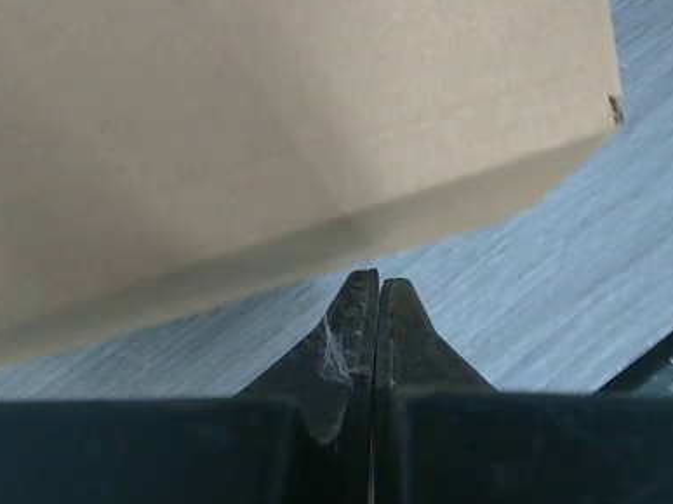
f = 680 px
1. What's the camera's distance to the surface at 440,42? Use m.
I'd estimate 0.111 meters.
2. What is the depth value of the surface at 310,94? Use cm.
Roughly 11.2 centimeters from the viewpoint.
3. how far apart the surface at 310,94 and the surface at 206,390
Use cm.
10.9 centimeters
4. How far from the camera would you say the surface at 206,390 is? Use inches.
Looks like 7.6 inches.
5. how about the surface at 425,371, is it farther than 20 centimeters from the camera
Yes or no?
no
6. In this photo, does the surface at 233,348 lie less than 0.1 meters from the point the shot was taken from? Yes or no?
no
